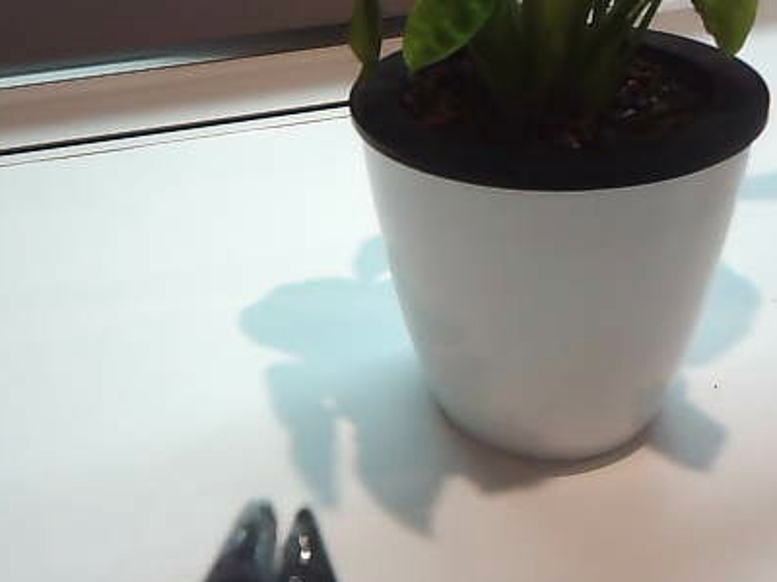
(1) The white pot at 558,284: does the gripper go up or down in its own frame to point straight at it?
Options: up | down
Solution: down
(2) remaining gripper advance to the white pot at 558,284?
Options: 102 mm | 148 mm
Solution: 148 mm
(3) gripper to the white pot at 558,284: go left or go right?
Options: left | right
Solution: right
